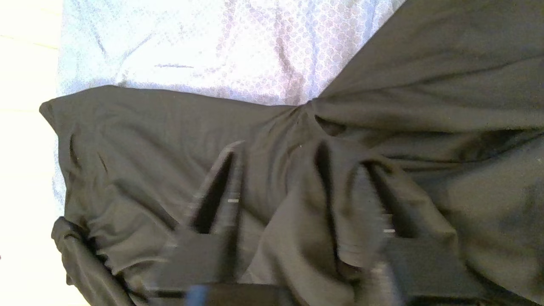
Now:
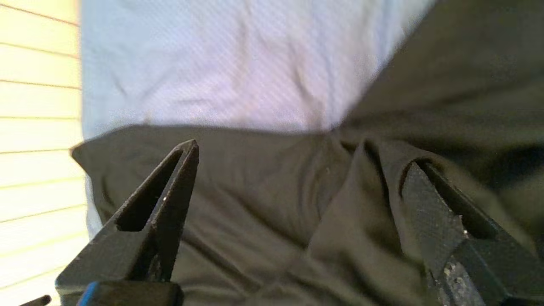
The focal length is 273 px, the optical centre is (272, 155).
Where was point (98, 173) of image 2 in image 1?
[67, 132]
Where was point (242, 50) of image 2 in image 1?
[229, 17]
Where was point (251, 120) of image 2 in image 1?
[230, 90]
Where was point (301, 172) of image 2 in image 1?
[274, 146]
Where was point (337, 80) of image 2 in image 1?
[321, 56]
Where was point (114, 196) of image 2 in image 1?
[81, 158]
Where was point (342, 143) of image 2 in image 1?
[317, 117]
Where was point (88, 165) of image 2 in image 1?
[57, 123]
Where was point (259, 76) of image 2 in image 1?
[243, 45]
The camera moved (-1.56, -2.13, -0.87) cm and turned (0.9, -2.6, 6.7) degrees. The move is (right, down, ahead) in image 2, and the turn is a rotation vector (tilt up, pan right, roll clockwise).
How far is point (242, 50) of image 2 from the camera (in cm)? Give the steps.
In image 1: (229, 17)
Lens distortion: small
With the camera's turn undone = (229, 17) rotated by (-0.9, 2.6, -6.7) degrees = (227, 28)
Parallax in y = 28 − 50 = -22 px
Pixels from centre = 28 − 155 = -127 px
Depth = (focal length × move down − pixels from centre × move ahead) / parallax = (273 × (-2.13) − (-127) × (-0.87)) / (-22) = (-581.49 − 110.49) / (-22) = -691.98 / (-22) = 31.5 cm
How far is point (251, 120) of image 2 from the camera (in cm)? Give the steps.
In image 1: (230, 90)
Lens distortion: small
With the camera's turn undone = (230, 90) rotated by (-0.9, 2.6, -6.7) degrees = (236, 99)
Parallax in y = 99 − 120 = -21 px
Pixels from centre = 99 − 155 = -56 px
Depth = (focal length × move down − pixels from centre × move ahead) / parallax = (273 × (-2.13) − (-56) × (-0.87)) / (-21) = (-581.49 − 48.72) / (-21) = -630.21 / (-21) = 30.0 cm
